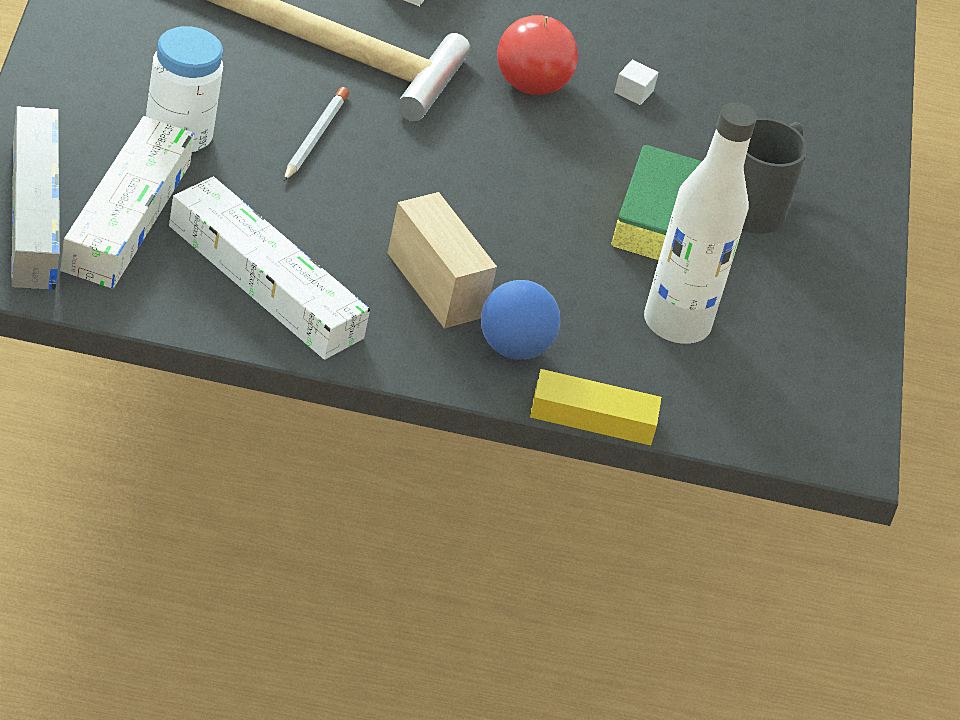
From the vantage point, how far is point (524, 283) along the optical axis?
103.71 inches

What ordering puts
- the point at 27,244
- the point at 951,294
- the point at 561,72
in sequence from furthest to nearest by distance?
the point at 951,294
the point at 561,72
the point at 27,244

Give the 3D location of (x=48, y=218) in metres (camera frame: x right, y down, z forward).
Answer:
(-0.358, -0.117, 2.625)

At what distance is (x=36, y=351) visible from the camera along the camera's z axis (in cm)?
346.1

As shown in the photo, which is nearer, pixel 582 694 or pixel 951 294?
pixel 582 694

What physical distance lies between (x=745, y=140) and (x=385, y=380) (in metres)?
0.355

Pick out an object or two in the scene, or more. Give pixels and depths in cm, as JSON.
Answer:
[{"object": "hammer", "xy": [366, 50], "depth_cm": 289.5}, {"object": "jar", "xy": [186, 82], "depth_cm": 271.7}]

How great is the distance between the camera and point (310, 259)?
104.46 inches

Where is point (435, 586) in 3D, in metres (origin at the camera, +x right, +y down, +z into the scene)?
(-0.047, 0.237, 3.313)

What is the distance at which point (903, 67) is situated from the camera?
305.4cm

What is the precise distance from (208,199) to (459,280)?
22.9 cm

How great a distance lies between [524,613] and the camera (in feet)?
10.850

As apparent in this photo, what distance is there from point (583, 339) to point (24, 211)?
0.482m

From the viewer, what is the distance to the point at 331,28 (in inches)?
114.28

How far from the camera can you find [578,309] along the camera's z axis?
272.1cm

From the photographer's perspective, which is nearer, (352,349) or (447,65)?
(352,349)

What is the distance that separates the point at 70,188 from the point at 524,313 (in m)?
0.417

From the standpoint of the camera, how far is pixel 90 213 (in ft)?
8.676
